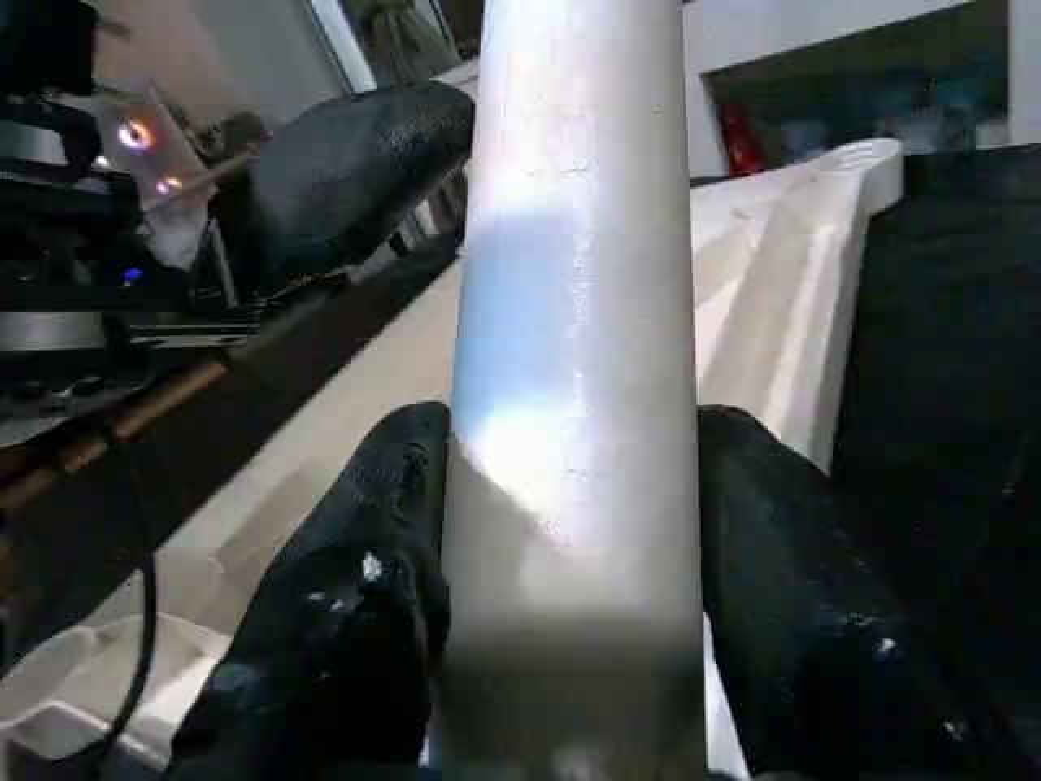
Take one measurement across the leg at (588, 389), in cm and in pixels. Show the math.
Physical size: about 3.6 cm
Edges: (451, 392), (693, 388)
Apparent size = sqrt((693 - 451)^2 + (392 - 388)^2) = 242 px
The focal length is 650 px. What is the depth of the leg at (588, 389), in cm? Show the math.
Distance = focal length * physical size / apparent size = 650 * 3.6 / 242 = 9.7 cm
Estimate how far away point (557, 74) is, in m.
0.101
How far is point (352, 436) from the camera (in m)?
0.462
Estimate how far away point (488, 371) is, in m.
0.093
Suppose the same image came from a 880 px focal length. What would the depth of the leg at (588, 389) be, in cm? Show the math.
Distance = focal length * physical size / apparent size = 880 * 3.6 / 242 = 13.1 cm
